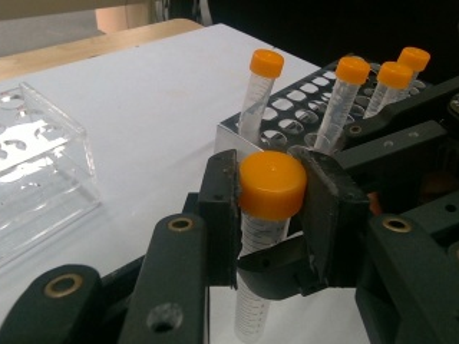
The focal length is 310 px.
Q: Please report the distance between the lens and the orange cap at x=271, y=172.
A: 3.8 in
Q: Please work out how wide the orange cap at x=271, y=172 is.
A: 0.7 in
